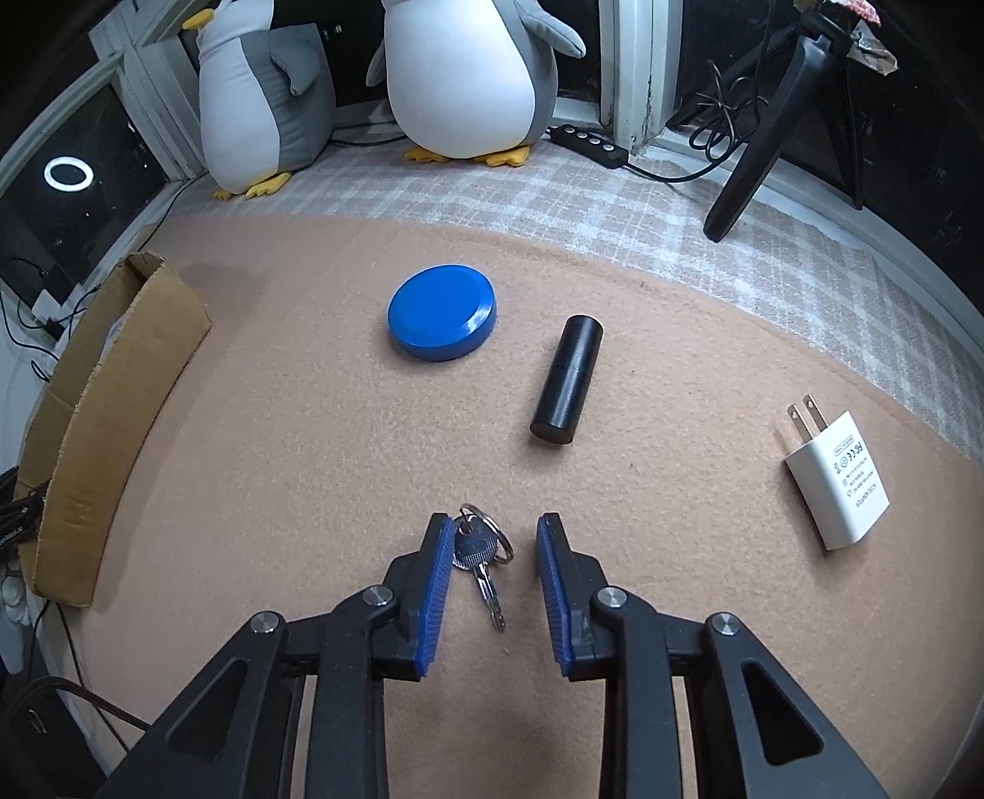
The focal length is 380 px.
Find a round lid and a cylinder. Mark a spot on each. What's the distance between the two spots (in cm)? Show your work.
Round lid: at (441, 320), depth ~ 16.1 cm
Cylinder: at (567, 378), depth ~ 13.9 cm
Offset across the image ~ 5.8 cm
Depth offset = 16.1 - 13.9 = 2.2 cm
Total distance = sqrt(offset across the image**2 + depth offset**2) = sqrt(5.8**2 + 2.2**2) = 6.2 cm
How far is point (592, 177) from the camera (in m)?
0.219
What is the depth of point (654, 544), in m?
0.125
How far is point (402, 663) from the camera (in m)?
0.062
